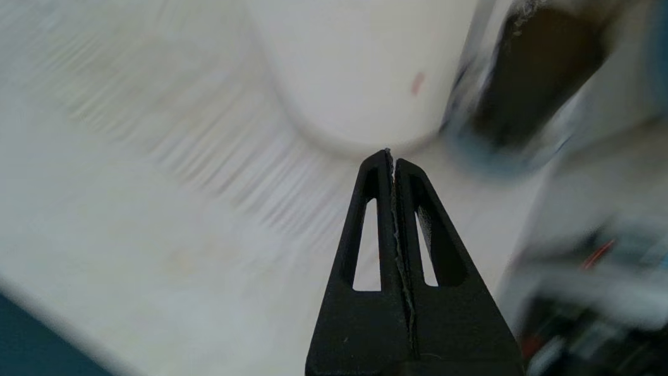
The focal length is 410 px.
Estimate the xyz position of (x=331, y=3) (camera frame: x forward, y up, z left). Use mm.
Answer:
(233, 105, 1)

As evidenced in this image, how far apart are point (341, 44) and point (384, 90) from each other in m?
0.061

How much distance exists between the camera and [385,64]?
0.284 m

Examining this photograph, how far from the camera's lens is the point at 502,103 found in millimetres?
331

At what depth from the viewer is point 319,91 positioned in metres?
0.330

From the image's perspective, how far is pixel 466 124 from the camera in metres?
0.379

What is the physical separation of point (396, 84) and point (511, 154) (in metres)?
0.131

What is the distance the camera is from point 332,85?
316 millimetres

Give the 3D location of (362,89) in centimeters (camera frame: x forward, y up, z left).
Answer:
(31.2, 7.5, -2.2)

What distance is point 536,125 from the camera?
343 millimetres

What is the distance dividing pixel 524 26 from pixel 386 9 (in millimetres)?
119

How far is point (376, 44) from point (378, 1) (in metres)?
0.037

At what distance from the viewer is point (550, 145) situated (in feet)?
1.191

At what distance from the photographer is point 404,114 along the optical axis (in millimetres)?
349

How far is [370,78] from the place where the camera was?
298 millimetres

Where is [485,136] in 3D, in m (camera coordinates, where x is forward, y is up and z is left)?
(0.362, 0.046, -0.135)
